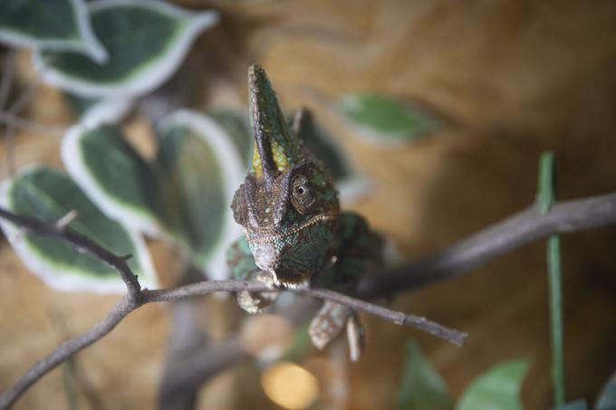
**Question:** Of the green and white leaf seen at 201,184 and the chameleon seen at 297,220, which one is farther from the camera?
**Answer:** green and white leaf

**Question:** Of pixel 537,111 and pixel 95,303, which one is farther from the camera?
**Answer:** pixel 537,111

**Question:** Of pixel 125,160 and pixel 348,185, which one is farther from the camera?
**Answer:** pixel 348,185

